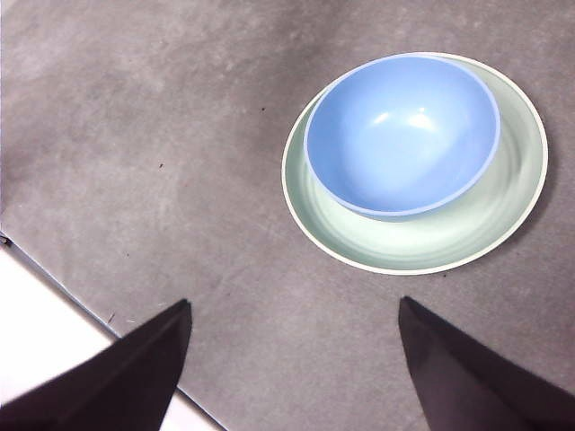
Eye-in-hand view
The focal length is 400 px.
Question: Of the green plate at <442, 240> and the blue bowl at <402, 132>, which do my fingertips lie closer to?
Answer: the green plate

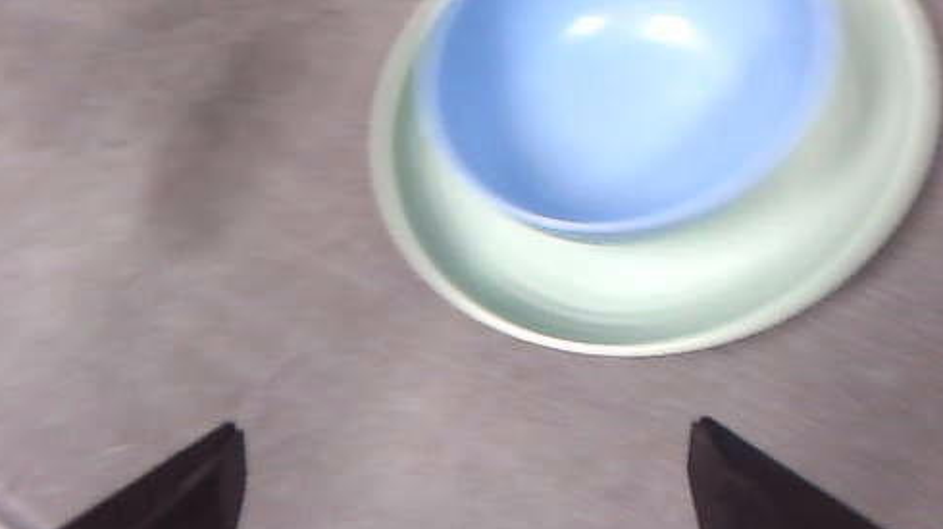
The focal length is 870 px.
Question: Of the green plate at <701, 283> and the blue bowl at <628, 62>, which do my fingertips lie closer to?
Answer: the green plate

